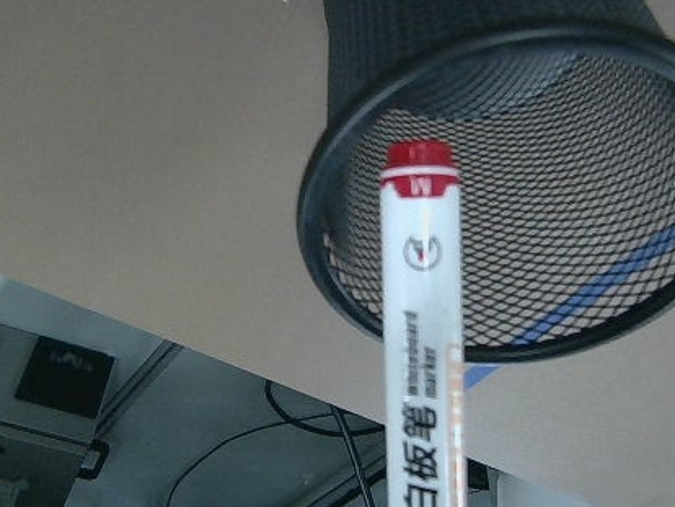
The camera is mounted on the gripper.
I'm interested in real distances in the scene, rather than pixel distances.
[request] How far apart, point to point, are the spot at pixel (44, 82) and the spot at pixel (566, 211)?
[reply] 177 millimetres.
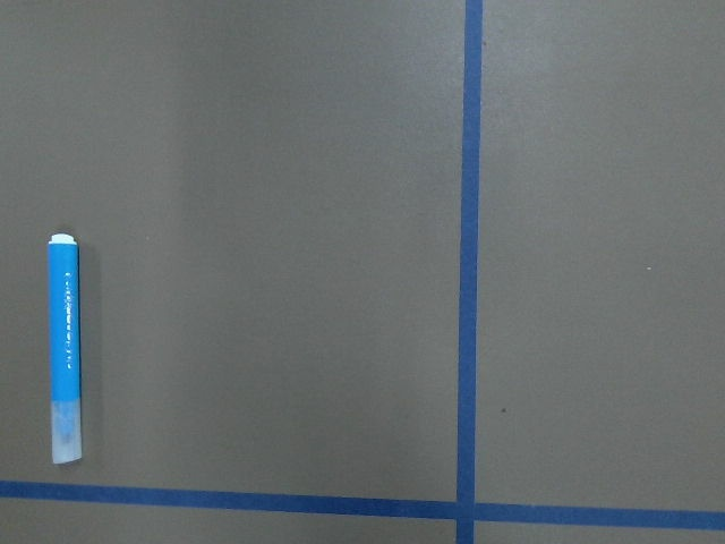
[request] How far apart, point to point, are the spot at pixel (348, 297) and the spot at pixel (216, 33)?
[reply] 182 millimetres.
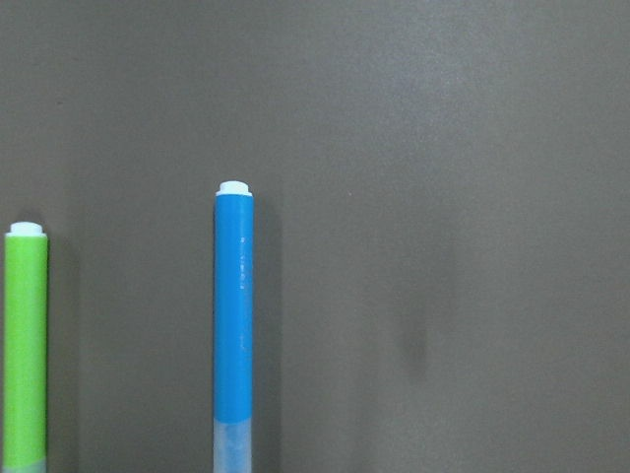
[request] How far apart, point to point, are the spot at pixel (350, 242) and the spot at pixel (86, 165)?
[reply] 121 millimetres.
